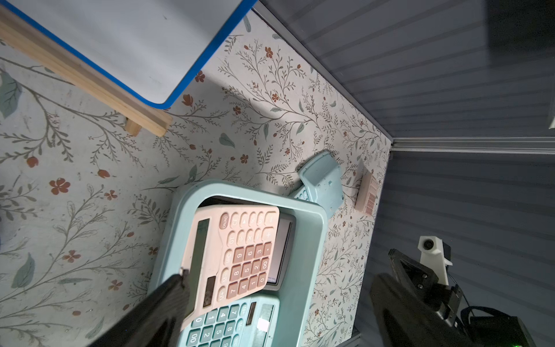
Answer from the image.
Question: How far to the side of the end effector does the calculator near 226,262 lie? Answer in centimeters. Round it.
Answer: left: 6 cm

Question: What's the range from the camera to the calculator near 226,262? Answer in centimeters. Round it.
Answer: around 23 cm

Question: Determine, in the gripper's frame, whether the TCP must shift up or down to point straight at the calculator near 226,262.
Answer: down

